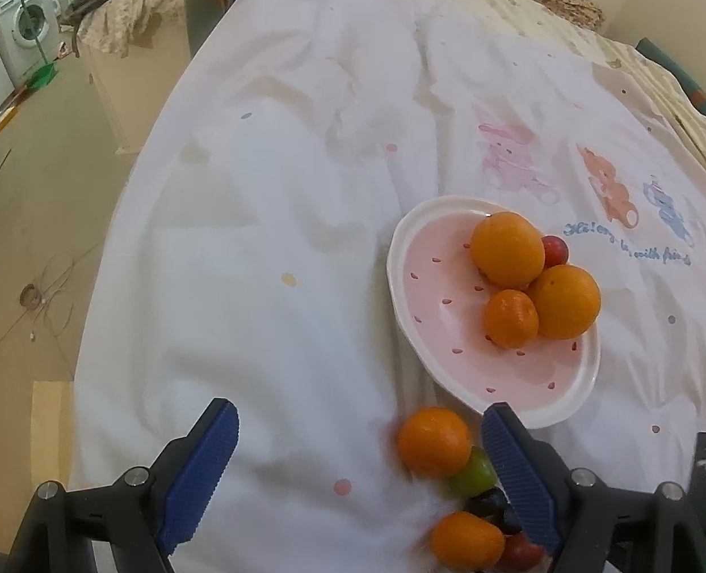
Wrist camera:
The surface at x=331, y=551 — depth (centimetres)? Estimated at 15.2 cm.
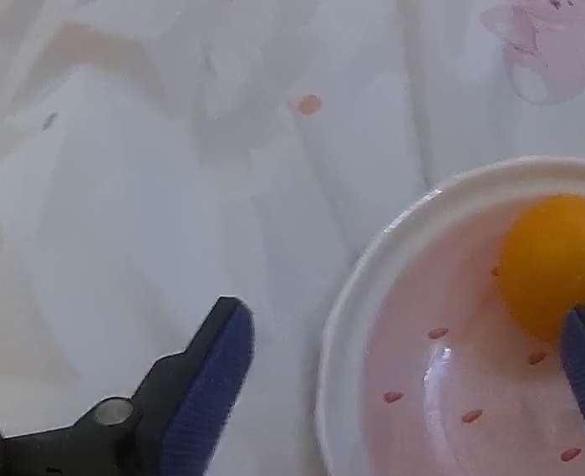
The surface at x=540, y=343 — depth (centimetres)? Estimated at 18.8 cm.
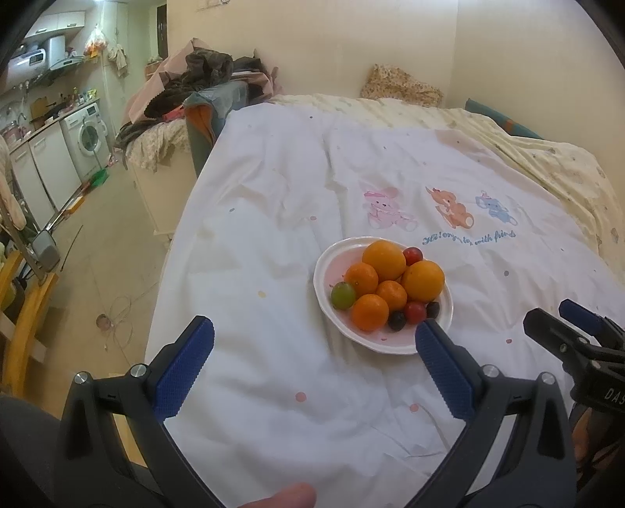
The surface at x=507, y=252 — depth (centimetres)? Estimated at 36.7 cm.
